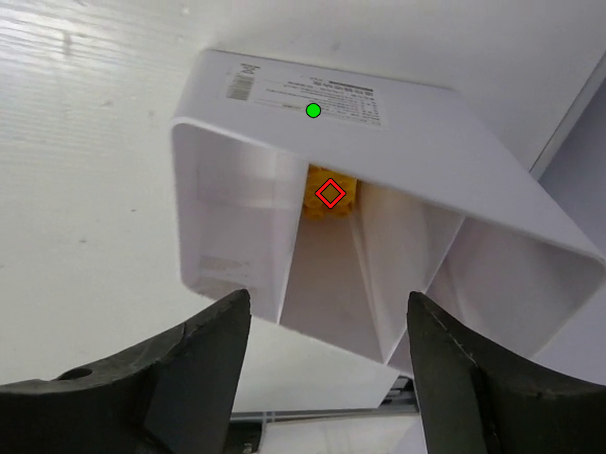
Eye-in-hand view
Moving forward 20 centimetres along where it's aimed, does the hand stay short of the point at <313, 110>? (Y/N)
N
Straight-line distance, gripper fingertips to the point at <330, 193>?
~9.6 centimetres
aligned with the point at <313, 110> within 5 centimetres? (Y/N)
Y
